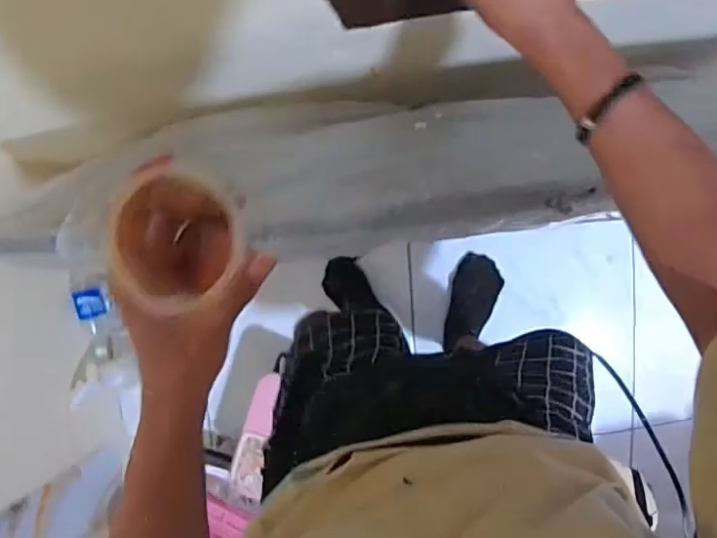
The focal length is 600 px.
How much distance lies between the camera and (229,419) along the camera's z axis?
50.80 inches

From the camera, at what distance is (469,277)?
1.24 metres

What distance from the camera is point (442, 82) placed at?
80.1 centimetres

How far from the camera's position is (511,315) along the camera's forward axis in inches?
48.04

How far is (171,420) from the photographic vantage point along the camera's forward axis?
340mm

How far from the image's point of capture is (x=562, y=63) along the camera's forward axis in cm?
34.9

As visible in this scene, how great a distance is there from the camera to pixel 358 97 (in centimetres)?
79.3

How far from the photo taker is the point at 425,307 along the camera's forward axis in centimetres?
125.5
